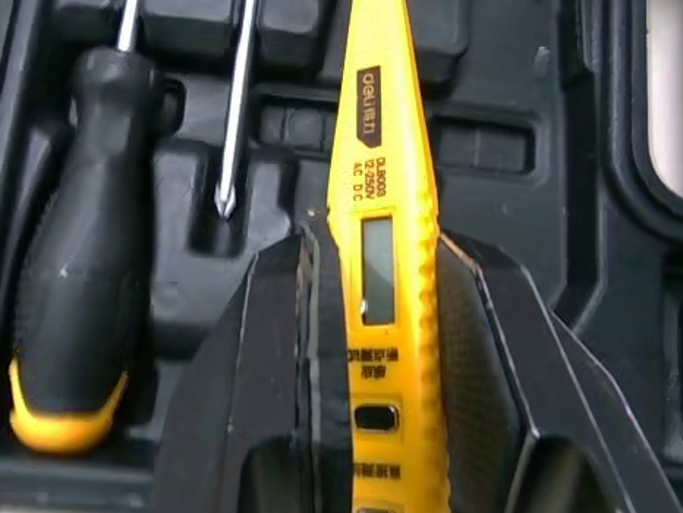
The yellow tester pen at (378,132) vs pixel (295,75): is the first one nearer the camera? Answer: Yes.
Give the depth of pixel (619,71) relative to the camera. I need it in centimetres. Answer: 13.5 cm.
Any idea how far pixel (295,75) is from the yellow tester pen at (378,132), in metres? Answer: 0.039 m.
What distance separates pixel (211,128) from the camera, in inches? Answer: 5.1 in.
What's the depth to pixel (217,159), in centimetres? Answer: 12.7 cm.
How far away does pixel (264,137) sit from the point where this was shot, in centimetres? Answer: 13.1 cm.
